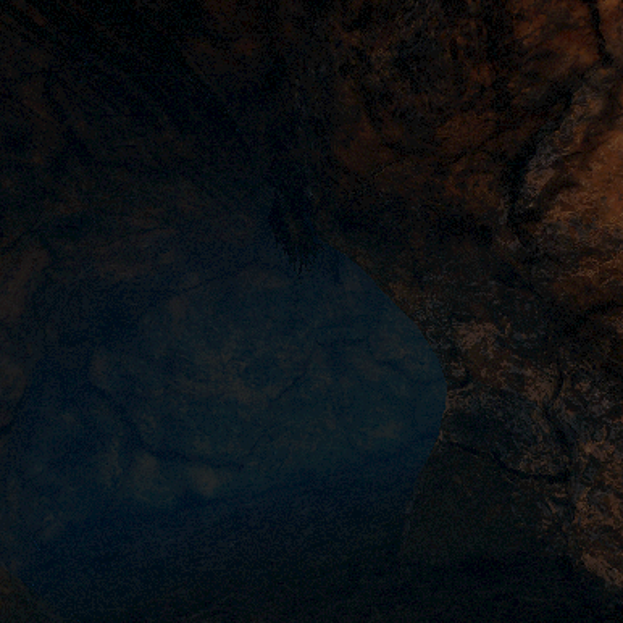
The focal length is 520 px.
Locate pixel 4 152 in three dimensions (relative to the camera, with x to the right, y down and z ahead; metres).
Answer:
(-3.18, -1.65, 5.21)

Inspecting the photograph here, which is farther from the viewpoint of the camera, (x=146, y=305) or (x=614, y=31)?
(x=146, y=305)

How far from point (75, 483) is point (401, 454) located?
6119 mm

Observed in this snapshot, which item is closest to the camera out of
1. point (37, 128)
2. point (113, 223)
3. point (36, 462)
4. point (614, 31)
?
point (614, 31)

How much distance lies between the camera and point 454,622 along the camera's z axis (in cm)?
355

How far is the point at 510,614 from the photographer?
11.3ft

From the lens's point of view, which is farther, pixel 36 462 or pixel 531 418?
pixel 36 462

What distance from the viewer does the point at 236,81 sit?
5.06 m

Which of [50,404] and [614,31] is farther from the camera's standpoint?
[50,404]

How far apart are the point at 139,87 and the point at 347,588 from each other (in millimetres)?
5222

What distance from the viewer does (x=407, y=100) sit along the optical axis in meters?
3.54

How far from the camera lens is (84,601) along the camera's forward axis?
19.3 feet

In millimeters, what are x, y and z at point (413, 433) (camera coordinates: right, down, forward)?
(2090, 2464, 10760)

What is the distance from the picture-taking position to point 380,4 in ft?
11.2

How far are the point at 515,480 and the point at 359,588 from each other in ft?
5.50

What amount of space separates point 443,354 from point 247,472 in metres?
5.80

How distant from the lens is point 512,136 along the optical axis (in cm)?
340

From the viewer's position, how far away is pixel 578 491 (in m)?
3.80

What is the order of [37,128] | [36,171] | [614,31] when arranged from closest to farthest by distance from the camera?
[614,31] → [37,128] → [36,171]

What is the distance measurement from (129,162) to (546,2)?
4.64 metres

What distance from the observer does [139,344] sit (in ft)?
31.9

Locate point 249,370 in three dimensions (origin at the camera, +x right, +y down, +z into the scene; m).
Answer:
(-1.29, 1.18, 10.71)

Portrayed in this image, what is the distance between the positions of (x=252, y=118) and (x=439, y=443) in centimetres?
409
